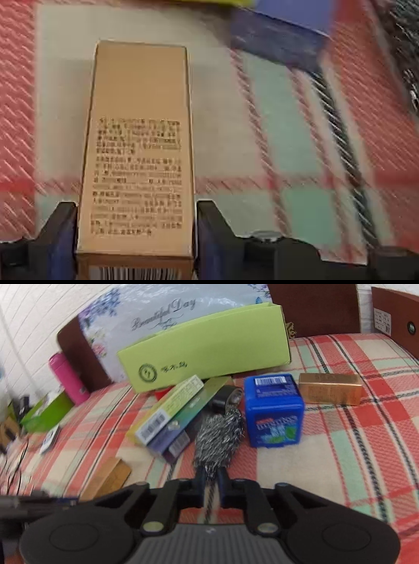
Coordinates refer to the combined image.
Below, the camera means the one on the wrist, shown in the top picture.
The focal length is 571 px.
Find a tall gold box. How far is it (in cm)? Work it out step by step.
Position in the image: (136, 162)
Opposite edges: (83, 168), (192, 172)
Size in pixels = sqrt((192 - 83)^2 + (172 - 168)^2) = 109 px
Real size ≈ 2.9 cm
Distance = focal length * real size / size in pixels = 571 * 2.9 / 109 = 15.2 cm
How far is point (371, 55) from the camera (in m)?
0.239
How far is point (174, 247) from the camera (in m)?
0.133
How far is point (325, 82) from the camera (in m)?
0.224
